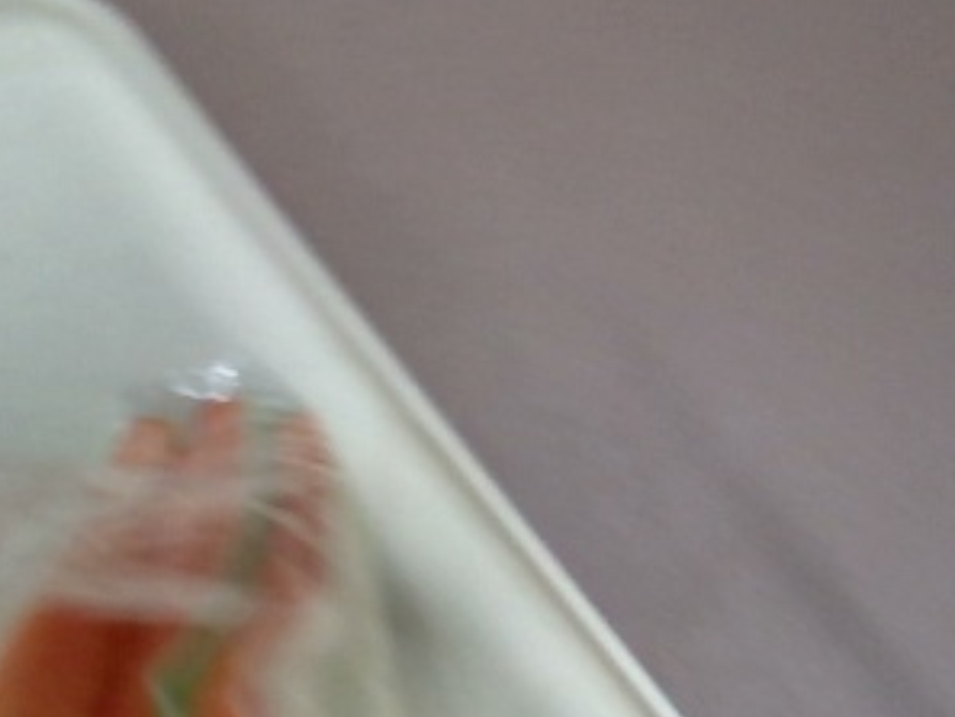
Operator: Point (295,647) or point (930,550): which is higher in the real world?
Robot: Point (295,647)
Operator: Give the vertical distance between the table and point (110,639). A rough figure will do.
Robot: 6 centimeters
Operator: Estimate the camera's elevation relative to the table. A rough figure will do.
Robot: 25 centimeters
